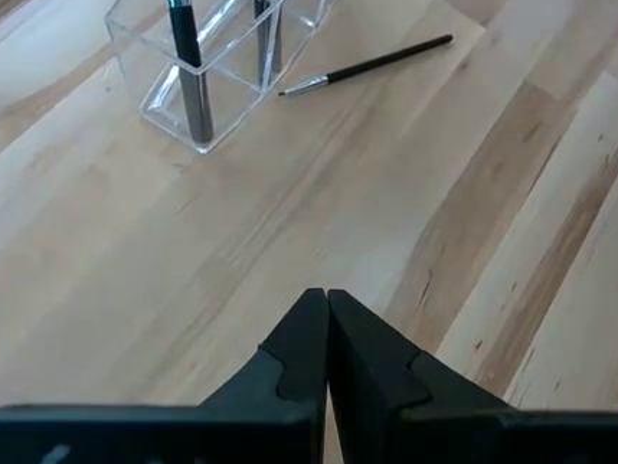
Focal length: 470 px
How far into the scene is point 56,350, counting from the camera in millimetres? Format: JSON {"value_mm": 231}
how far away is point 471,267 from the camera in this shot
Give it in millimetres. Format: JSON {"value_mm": 283}
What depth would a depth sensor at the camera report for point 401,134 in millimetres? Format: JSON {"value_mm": 307}
